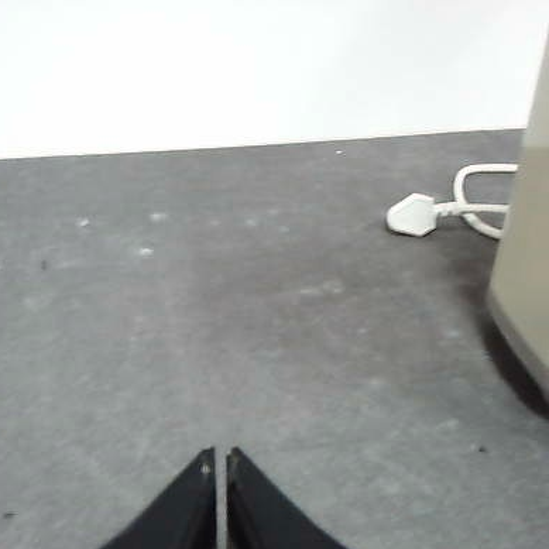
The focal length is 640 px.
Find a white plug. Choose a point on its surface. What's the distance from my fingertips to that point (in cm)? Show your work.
Where the fingertips would meet: at (220, 468), depth: about 13.3 cm
White plug: at (409, 218), depth: about 52.3 cm
Ahead = object depth - fingertip depth = 52.3 - 13.3 = 39.0 cm
Right of the fingertips: about 15.4 cm
Down from the fingertips: about -12.6 cm
Total distance = sqrt(ahead^2 + right^2 + down^2) = sqrt(39.0^2 + 15.4^2 + (-12.6)^2) = 43.8 cm
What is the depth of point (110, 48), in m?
0.660
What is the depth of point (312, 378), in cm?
35.6
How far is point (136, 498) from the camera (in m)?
0.283
